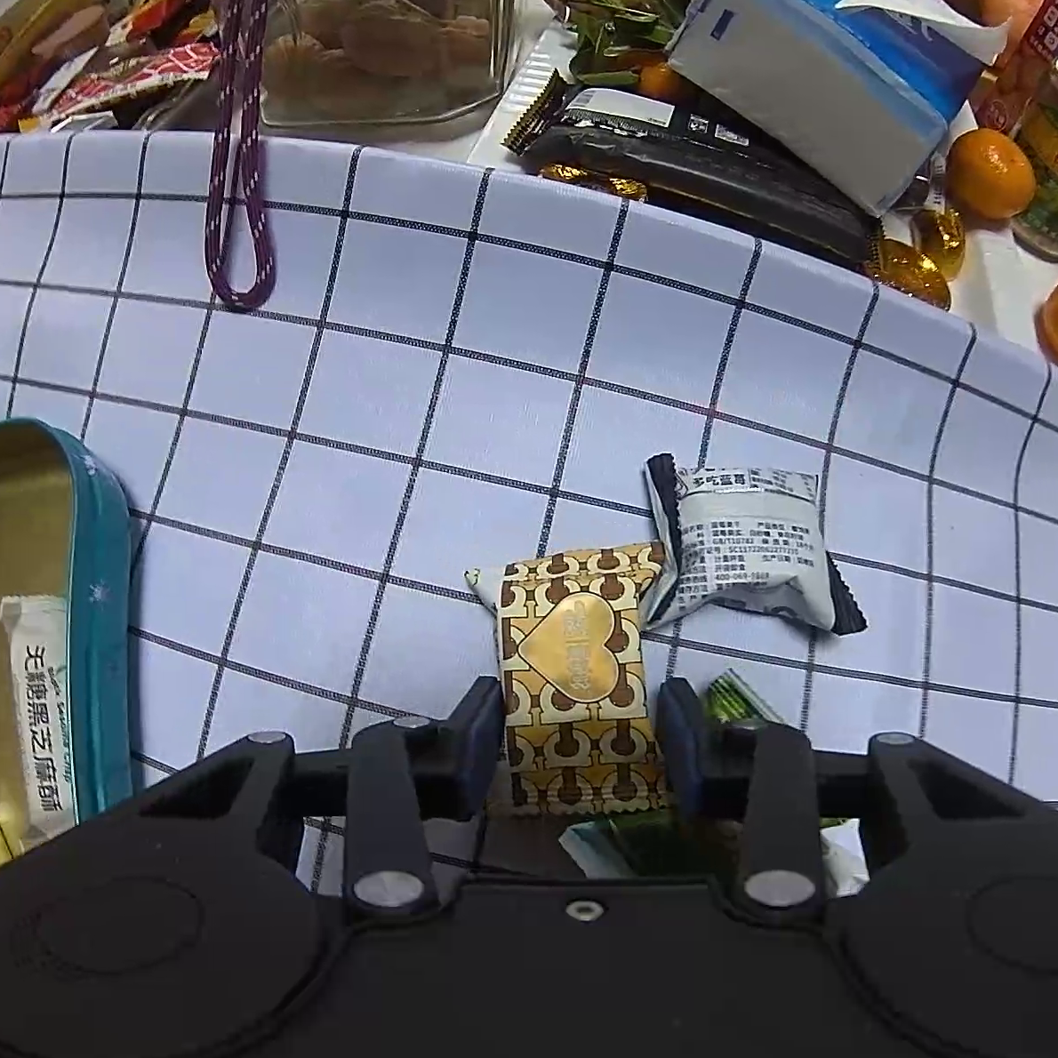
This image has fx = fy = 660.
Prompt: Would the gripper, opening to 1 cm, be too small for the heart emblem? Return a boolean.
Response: True

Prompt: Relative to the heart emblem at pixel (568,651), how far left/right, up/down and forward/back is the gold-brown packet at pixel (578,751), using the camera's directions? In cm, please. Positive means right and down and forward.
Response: [+0.2, +2.2, -0.7]

